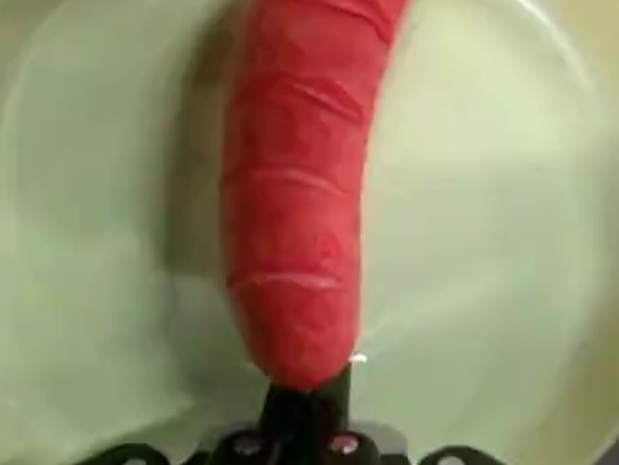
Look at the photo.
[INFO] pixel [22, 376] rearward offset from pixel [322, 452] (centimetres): 5.1
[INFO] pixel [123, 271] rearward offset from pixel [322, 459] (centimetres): 4.7
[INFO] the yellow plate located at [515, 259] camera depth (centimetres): 17.0
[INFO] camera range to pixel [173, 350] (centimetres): 16.7
